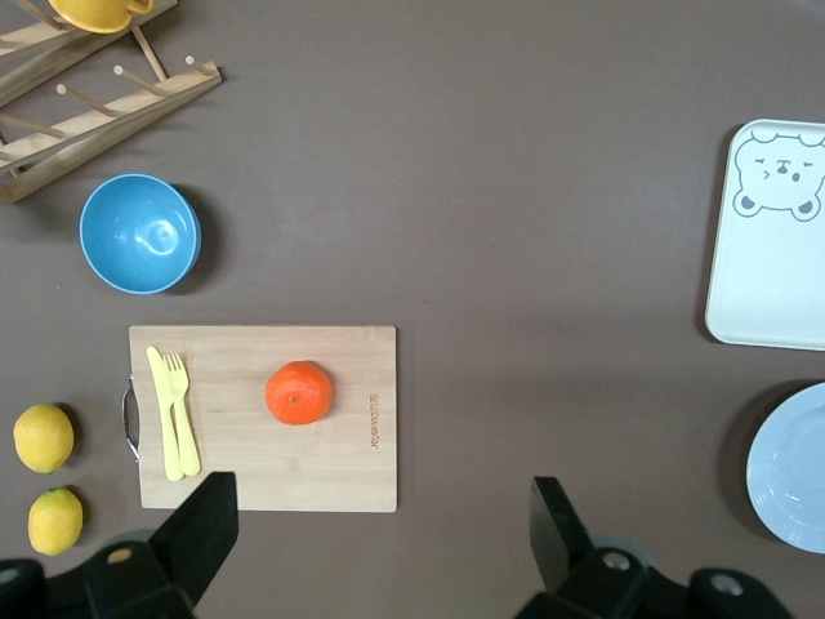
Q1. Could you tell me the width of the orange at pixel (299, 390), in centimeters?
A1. roughly 7.4 cm

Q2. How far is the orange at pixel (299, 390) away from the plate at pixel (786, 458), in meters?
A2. It's about 0.608 m.

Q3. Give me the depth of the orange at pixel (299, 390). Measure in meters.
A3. It's roughly 0.566 m from the lens.

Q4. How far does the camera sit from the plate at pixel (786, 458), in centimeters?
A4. It's about 62.2 cm away.

